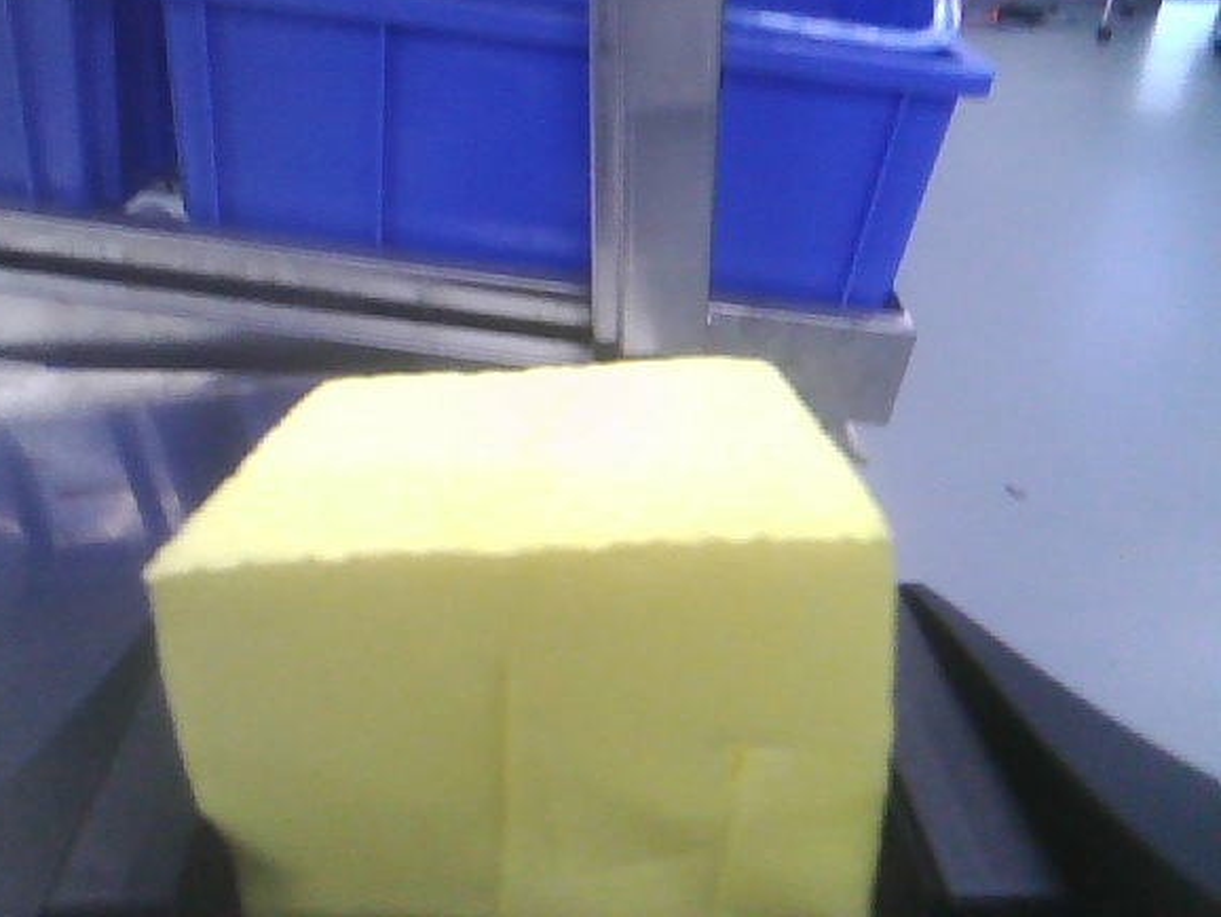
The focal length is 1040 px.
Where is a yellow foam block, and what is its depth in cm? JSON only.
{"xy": [529, 643], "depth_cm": 7.7}
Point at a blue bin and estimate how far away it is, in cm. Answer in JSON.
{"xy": [17, 49], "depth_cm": 58.7}
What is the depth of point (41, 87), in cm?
59.8
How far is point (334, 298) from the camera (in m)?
0.621
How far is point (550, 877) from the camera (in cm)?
8.4
